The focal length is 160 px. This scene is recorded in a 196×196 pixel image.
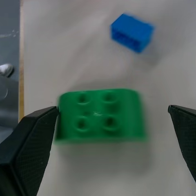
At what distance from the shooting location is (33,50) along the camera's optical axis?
5.98 inches

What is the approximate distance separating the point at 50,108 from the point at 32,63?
7.4 cm

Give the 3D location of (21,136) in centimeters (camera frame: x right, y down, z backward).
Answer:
(-2.9, 1.5, -6.4)

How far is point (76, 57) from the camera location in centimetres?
14.3

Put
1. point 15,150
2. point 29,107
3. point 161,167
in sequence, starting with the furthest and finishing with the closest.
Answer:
point 29,107 → point 161,167 → point 15,150

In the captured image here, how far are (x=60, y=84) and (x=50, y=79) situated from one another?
0.011 metres

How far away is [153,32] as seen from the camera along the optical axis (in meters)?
0.143

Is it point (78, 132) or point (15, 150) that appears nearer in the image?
point (15, 150)

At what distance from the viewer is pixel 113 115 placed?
0.097 meters

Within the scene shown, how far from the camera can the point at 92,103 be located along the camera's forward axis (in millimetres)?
102

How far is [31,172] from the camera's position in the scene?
6.5 cm

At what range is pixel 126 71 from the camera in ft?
0.423

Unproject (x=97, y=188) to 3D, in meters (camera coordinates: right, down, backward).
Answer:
(-0.001, 0.053, -0.094)

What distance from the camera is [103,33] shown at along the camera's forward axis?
151 millimetres

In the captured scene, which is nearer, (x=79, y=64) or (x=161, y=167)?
(x=161, y=167)

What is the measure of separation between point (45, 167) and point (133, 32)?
11.5cm

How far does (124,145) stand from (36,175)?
0.169 feet
